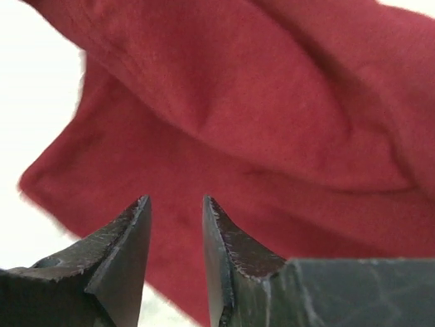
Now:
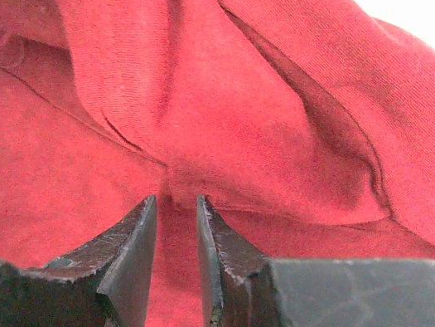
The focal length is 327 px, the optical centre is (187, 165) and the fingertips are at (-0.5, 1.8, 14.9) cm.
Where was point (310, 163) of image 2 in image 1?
[334, 138]
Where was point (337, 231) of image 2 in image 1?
[357, 200]
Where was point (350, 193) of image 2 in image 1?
[371, 165]
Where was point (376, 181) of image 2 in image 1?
[395, 150]
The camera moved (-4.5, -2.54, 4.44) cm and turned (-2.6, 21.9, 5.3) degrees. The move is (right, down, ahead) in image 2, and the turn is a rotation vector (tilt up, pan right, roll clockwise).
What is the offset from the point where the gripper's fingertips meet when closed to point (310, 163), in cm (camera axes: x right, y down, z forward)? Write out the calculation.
Match in image 1: (334, 138)
Lens distortion: small
With the camera's turn undone = (334, 138) rotated by (2.6, -21.9, -5.3) degrees = (197, 119)
Disparity in x = 197 - 310 = -113 px
Pixels from centre = 197 - 187 = 10 px
Depth = (focal length × move right - pixels from centre × move ahead) / disparity = (327 × (-4.5) - 10 × 4.44) / (-113) = (-1471.5 - 44.4) / (-113) = -1515.9 / (-113) = 13.4 cm
Right of the camera = (x - centre x) × depth / focal length = (310 - 187) × 13.4 / 327 = 5.0 cm
Down from the camera = (y - centre y) × depth / focal length = (163 - 165) × 13.4 / 327 = -0.1 cm
Offset = (right, down, depth) - fingertips = (5.0, -0.1, 13.4) - (-0.5, 1.8, 14.9) = (5.5, -1.9, -1.5) cm
Between the fingers? no
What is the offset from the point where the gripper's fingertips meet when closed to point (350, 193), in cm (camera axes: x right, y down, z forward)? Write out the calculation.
Match in image 1: (371, 165)
Lens distortion: small
With the camera's turn undone = (371, 165) rotated by (2.6, -21.9, -5.3) degrees = (229, 141)
Disparity in x = 229 - 350 = -121 px
Pixels from centre = 229 - 187 = 42 px
Depth = (focal length × move right - pixels from centre × move ahead) / disparity = (327 × (-4.5) - 42 × 4.44) / (-121) = (-1471.5 - 186.48) / (-121) = -1657.98 / (-121) = 13.7 cm
Right of the camera = (x - centre x) × depth / focal length = (350 - 187) × 13.7 / 327 = 6.8 cm
Down from the camera = (y - centre y) × depth / focal length = (193 - 165) × 13.7 / 327 = 1.2 cm
Offset = (right, down, depth) - fingertips = (6.8, 1.2, 13.7) - (-0.5, 1.8, 14.9) = (7.3, -0.6, -1.2) cm
Between the fingers? no
